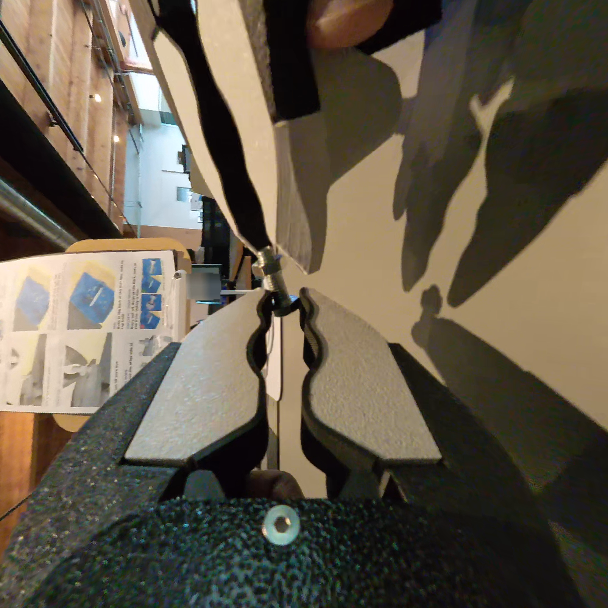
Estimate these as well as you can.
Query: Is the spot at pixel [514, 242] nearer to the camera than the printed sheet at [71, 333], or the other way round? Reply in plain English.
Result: the spot at pixel [514, 242]
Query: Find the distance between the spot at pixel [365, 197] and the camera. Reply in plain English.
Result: 217 millimetres from the camera.
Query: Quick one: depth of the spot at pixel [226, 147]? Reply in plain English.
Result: 124 millimetres or so.
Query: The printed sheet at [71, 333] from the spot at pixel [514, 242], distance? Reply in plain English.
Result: ~632 millimetres
